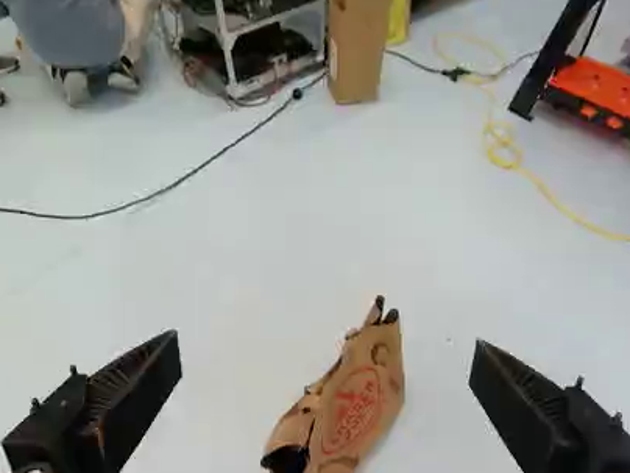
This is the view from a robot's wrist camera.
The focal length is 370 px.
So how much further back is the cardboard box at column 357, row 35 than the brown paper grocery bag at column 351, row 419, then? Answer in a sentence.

The additional distance from the camera to the cardboard box at column 357, row 35, beyond the brown paper grocery bag at column 351, row 419, is 0.83 m.

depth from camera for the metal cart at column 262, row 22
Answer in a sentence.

The distance between the lens and the metal cart at column 262, row 22 is 1.55 m.

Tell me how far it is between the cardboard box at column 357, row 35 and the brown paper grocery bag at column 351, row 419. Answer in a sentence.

A string stretched from the cardboard box at column 357, row 35 to the brown paper grocery bag at column 351, row 419 would measure 1.44 m.

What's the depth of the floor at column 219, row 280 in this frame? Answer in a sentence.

In camera coordinates, the floor at column 219, row 280 has a depth of 1.10 m.

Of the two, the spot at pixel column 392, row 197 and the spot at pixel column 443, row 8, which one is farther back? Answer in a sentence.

From the camera's viewpoint, the farther of the spot at pixel column 392, row 197 and the spot at pixel column 443, row 8 is the spot at pixel column 443, row 8.

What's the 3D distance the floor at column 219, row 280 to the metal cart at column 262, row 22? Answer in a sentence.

The floor at column 219, row 280 and the metal cart at column 262, row 22 sit about 1.08 m from each other.

